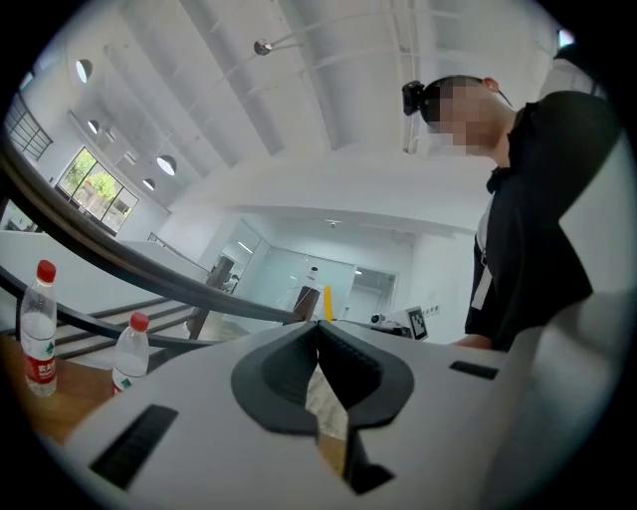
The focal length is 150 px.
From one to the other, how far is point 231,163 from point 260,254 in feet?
8.64

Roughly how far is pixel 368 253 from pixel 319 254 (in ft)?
3.85

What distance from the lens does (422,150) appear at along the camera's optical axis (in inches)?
62.34

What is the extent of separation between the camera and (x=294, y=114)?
2049mm

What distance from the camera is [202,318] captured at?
1614 millimetres

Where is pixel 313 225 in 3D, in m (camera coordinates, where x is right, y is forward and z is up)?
(-0.103, 4.166, 0.693)

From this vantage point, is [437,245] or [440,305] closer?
[440,305]

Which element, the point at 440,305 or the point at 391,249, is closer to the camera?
the point at 440,305

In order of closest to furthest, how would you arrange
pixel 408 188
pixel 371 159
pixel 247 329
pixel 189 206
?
pixel 408 188, pixel 371 159, pixel 247 329, pixel 189 206

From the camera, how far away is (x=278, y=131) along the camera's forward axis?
8.058 feet

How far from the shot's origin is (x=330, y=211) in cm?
168.2

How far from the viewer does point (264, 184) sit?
2357 mm

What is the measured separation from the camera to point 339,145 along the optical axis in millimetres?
2268

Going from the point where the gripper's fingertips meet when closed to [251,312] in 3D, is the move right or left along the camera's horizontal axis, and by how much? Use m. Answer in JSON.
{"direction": "left", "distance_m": 0.307}

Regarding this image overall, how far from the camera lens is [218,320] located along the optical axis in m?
2.94

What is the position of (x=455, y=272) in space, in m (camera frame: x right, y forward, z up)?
(1.245, 1.055, -0.200)

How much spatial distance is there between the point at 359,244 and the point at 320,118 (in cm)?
267.1

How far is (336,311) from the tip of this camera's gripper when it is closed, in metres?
3.14

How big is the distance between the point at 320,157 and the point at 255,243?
2829 millimetres

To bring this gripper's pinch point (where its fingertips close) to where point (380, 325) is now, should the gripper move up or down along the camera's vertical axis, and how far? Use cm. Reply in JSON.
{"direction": "down", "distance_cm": 7.9}

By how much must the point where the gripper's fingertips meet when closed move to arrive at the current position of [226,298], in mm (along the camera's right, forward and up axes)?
(-346, 389, -127)

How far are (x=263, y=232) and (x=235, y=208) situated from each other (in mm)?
1514

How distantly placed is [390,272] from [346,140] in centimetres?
267.1

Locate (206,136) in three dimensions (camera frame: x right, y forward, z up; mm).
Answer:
(-2640, 2585, 2720)

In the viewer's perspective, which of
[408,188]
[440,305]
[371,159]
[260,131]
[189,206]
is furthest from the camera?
[189,206]

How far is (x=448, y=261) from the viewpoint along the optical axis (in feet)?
4.10
